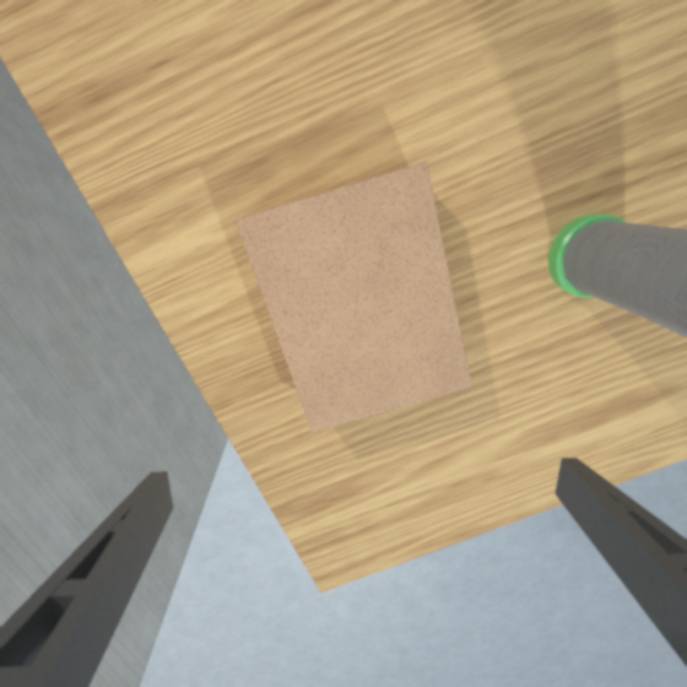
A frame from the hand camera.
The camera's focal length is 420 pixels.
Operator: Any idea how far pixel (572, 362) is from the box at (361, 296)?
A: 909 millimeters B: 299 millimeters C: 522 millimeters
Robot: B
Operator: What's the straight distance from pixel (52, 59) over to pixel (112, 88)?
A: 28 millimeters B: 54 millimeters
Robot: B
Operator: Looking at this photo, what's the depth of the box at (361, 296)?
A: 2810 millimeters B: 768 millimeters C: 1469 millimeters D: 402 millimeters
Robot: D
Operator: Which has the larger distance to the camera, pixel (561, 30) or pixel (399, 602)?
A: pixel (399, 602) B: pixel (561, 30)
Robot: A
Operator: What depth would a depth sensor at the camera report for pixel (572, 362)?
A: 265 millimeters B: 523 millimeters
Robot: B
